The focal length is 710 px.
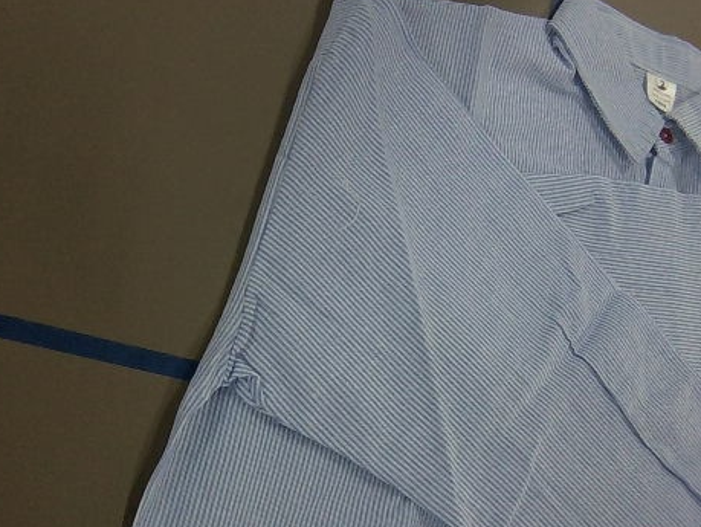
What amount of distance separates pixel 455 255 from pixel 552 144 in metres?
0.11

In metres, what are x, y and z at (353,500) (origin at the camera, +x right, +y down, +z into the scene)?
(0.001, 0.115, 0.342)

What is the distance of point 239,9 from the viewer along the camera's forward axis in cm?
38.6

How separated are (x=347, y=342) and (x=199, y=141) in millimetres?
126

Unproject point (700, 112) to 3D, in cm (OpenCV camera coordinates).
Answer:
(24.2, -10.5, 49.6)

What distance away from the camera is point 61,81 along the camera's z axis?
0.34 meters

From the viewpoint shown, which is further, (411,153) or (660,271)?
(660,271)

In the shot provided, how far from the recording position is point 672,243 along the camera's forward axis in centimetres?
46.2

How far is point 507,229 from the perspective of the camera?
416mm

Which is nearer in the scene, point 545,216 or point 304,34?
point 304,34

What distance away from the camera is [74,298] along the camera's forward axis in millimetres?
317

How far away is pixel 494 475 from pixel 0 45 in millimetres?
323

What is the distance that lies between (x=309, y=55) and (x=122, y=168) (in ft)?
0.41

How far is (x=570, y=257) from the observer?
16.86 inches

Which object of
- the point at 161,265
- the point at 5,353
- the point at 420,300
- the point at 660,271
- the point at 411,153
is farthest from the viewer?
the point at 660,271

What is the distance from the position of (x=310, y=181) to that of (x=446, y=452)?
158 mm

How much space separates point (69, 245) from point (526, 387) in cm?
24.7

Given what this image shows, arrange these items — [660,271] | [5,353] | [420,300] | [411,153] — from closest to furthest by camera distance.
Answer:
[5,353] < [420,300] < [411,153] < [660,271]

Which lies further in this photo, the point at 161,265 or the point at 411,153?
the point at 411,153

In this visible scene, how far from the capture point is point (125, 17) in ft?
1.18

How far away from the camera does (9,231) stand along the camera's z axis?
31.5 centimetres

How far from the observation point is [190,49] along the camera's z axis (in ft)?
1.21

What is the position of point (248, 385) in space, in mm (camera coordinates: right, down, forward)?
(-49, 58, 336)
